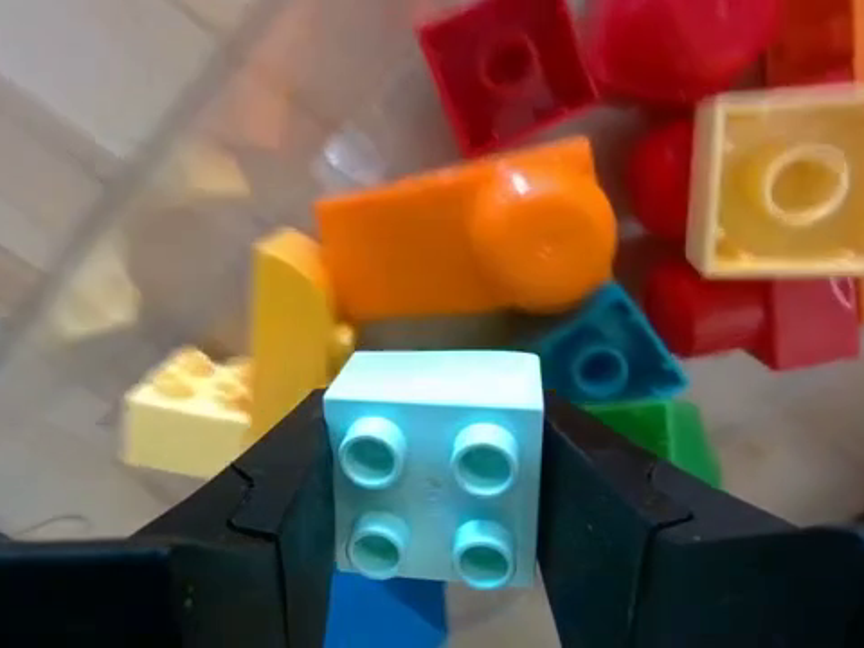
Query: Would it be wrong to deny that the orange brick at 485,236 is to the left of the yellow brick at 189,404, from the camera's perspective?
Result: no
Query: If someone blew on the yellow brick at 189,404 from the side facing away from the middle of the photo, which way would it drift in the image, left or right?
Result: right
